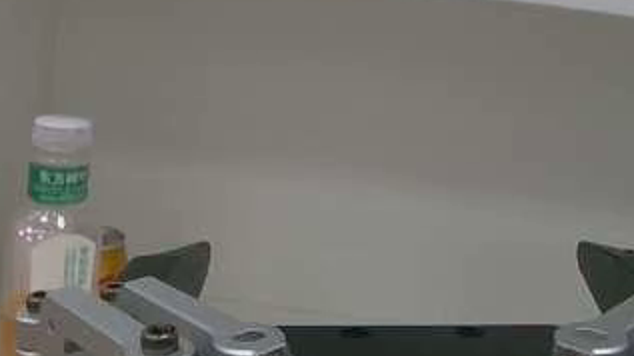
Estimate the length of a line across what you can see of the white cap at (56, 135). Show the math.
Actual size ~ 3.9 cm
Edge pixels: (33, 135), (91, 135)
Size in the image = 91 - 33 = 58 px
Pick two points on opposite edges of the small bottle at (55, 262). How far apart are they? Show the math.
Actual size ~ 6.1 cm
Edge pixels: (6, 257), (95, 266)
Size in the image = sqrt((95 - 6)**2 + (266 - 257)**2) = 89 px
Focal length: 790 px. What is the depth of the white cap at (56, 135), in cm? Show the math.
Distance from the camera = focal length * actual size / size in the image = 790 * 3.9 / 58 = 53.1 cm
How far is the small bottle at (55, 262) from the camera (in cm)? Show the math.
Distance from the camera = focal length * actual size / size in the image = 790 * 6.1 / 89 = 54.1 cm
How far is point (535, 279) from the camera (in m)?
0.778
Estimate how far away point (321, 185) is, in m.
0.775
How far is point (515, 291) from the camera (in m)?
0.780
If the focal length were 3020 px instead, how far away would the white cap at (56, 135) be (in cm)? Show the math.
Distance from the camera = focal length * actual size / size in the image = 3020 * 3.9 / 58 = 203.1 cm
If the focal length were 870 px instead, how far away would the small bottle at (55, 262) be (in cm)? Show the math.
Distance from the camera = focal length * actual size / size in the image = 870 * 6.1 / 89 = 59.6 cm
